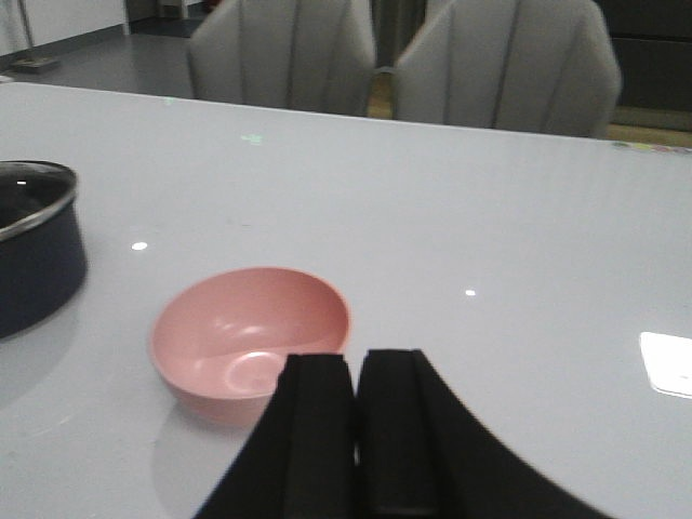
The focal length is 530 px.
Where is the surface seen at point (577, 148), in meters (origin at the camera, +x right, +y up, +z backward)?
(0.346, 0.145, -0.788)

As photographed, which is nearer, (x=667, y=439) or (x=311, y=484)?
(x=311, y=484)

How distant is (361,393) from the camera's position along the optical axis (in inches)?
4.09

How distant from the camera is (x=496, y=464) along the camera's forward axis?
7.7 cm

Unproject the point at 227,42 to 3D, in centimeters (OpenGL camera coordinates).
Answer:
(-27.4, 48.6, -127.5)

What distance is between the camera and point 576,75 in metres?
1.07

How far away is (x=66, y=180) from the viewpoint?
0.46m

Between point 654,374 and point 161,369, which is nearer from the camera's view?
point 161,369

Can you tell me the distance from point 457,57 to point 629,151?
0.50 metres

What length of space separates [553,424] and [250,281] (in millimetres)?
237

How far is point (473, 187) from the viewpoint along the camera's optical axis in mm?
674

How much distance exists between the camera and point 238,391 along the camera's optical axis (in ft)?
1.22

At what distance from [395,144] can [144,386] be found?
531 millimetres

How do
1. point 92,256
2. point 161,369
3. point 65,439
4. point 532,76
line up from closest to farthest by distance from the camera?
point 161,369 → point 65,439 → point 92,256 → point 532,76

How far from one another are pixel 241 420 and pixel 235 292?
122 mm

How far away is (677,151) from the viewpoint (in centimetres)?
77.6

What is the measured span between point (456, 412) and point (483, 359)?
34.1cm

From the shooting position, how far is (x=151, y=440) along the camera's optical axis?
0.34m

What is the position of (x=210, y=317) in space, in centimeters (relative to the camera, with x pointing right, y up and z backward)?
(-9.8, -5.2, -39.5)

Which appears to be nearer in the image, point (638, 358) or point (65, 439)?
point (65, 439)

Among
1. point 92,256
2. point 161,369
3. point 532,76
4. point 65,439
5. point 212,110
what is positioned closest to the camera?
point 161,369

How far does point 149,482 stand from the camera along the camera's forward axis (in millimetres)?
320

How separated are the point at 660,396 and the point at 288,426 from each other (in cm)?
38.9
